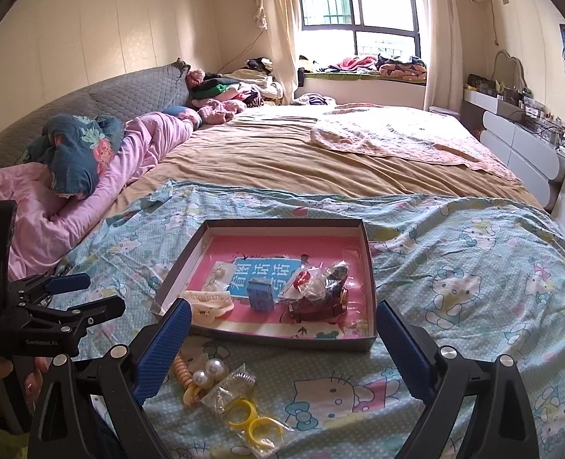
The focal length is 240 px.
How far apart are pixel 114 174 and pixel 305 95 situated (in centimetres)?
227.1

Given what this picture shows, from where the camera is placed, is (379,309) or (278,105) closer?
(379,309)

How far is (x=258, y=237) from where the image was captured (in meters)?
0.453

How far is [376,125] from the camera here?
1005 millimetres

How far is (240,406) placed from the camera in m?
0.211

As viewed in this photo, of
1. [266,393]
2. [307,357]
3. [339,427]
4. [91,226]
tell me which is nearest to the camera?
[339,427]

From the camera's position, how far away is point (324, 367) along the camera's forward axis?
0.799 ft

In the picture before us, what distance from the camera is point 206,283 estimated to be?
35.8 cm

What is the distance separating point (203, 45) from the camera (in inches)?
81.63

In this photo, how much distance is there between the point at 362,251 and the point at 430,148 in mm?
650

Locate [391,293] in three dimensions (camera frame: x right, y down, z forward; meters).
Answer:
(0.157, 0.091, 0.309)

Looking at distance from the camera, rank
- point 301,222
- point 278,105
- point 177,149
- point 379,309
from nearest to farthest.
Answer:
1. point 379,309
2. point 301,222
3. point 177,149
4. point 278,105

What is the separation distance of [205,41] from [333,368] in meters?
3.191

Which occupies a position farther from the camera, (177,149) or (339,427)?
(177,149)

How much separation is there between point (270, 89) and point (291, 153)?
172.8 cm

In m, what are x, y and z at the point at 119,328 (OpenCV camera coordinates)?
(-0.269, 0.160, 0.299)

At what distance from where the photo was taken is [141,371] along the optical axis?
61 millimetres

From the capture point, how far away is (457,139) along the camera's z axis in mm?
838

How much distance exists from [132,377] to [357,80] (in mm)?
2996

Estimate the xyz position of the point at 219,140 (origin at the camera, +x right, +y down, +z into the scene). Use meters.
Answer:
(-0.313, -0.446, 1.104)

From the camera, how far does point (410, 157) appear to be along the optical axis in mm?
678

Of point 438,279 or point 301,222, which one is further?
point 301,222

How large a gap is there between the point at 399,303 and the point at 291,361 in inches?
6.65
